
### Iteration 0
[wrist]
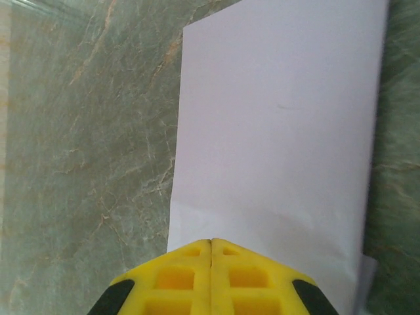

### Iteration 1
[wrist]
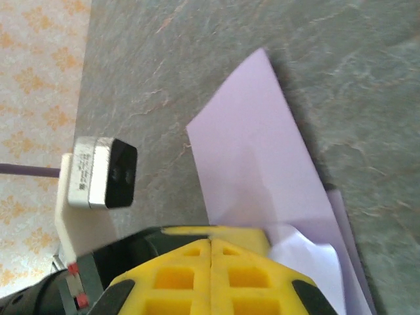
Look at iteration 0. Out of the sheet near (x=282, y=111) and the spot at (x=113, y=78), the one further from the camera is the spot at (x=113, y=78).
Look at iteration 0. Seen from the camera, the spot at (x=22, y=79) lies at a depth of 18.1 inches.
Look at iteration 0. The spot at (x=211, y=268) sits 2.7 inches from the camera.
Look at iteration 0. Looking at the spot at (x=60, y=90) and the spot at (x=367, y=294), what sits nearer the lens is the spot at (x=367, y=294).
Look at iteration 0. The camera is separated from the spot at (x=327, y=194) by 3.8 inches.
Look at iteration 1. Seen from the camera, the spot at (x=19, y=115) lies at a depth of 21.6 inches.
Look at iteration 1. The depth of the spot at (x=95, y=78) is 19.8 inches.
